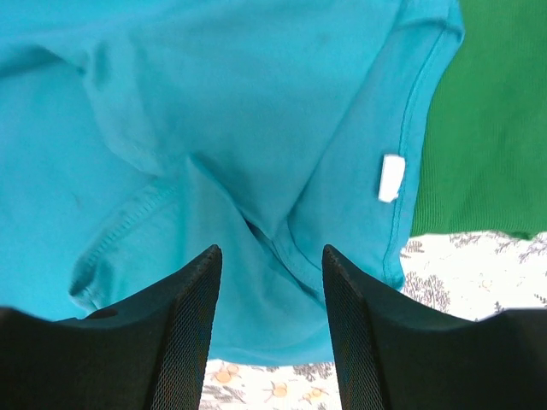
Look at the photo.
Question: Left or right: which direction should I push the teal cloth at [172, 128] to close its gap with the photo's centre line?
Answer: right

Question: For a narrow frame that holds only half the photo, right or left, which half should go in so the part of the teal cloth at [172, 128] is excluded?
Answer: right

